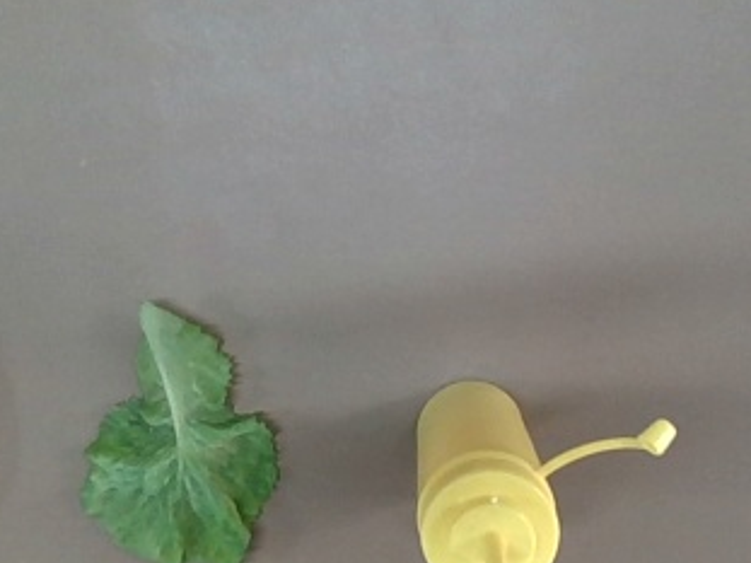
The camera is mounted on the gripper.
Q1. If the robot clears objects from right to left in the image, which does it pick first, the leaf or the yellow squeeze bottle located at (491,532)?
A1. the yellow squeeze bottle

Q2. Suppose a straight sweep across the picture passes the leaf and then the yellow squeeze bottle located at (491,532). Does it end on the left or right side?
A2. right

